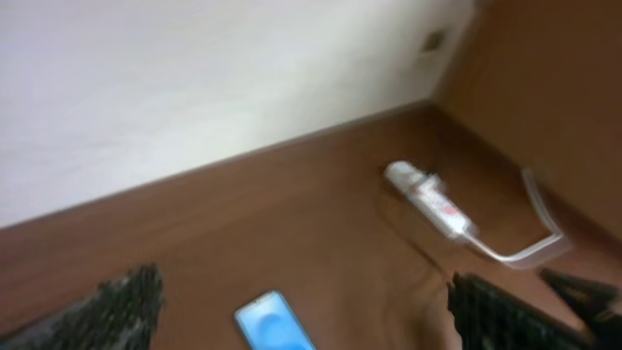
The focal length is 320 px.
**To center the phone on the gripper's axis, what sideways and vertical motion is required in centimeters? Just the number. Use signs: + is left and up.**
[+5.4, -32.4]

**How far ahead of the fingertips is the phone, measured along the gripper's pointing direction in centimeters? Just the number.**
23.4

